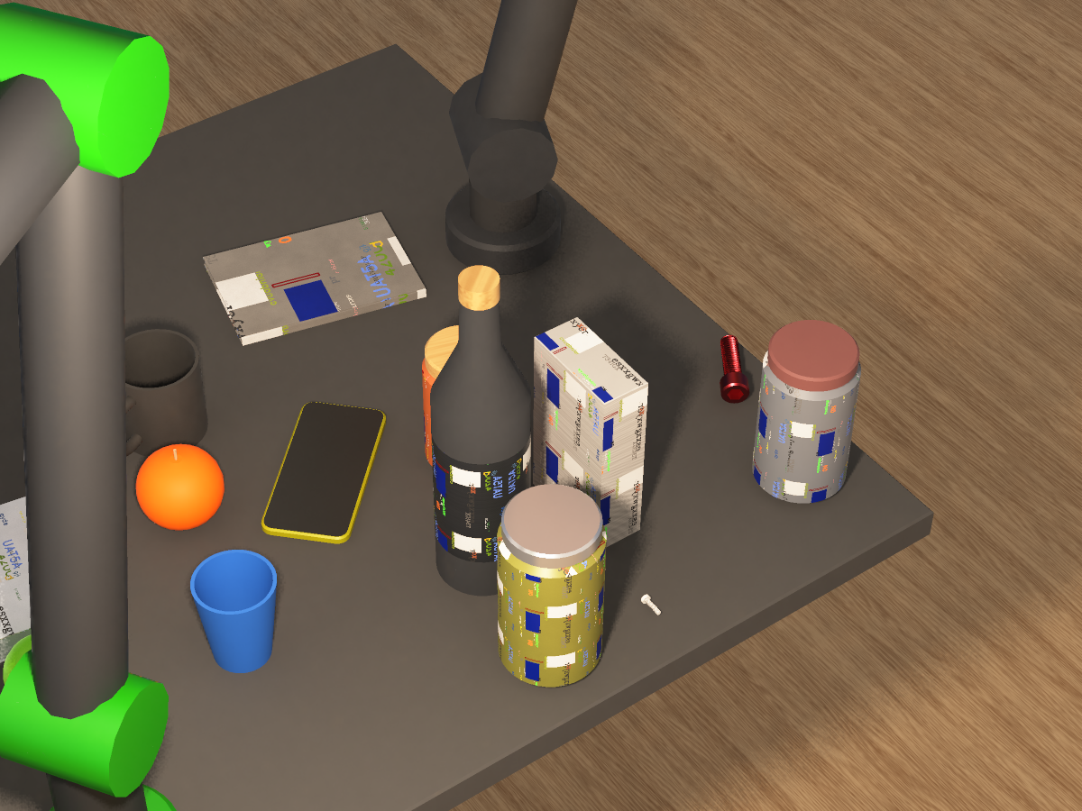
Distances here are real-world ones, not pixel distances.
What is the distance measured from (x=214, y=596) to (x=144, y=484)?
0.131 metres

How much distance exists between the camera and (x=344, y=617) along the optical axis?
1767 mm

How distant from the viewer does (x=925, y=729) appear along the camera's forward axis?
2826 millimetres

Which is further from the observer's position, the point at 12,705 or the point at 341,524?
the point at 341,524

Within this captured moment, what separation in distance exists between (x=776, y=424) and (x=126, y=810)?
60.8cm

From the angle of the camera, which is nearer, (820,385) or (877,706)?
(820,385)

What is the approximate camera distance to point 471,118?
1990 millimetres

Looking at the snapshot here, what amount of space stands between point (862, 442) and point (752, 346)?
247 millimetres

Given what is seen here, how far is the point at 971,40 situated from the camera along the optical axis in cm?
390.8

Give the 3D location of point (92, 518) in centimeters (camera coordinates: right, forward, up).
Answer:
(-27.3, 136.4, -6.9)

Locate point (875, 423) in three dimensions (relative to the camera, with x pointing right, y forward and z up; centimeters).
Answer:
(48.1, 322.0, -2.7)

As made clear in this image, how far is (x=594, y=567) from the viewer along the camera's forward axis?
1638 mm

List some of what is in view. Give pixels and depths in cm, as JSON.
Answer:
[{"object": "mug", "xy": [165, 405], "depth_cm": 185.2}, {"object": "jar", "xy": [806, 411], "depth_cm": 177.9}]

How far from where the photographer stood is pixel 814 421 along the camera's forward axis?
1.786 meters

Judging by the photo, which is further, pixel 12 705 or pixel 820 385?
pixel 820 385

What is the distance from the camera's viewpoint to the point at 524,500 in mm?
1652

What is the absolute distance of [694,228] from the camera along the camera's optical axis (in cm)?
353.3

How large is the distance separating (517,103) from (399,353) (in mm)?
244
